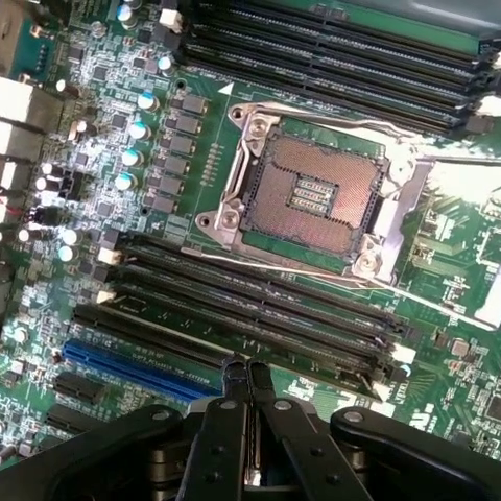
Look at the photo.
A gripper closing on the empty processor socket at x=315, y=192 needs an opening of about 6 centimeters.
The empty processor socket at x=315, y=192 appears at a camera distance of 20 centimeters.
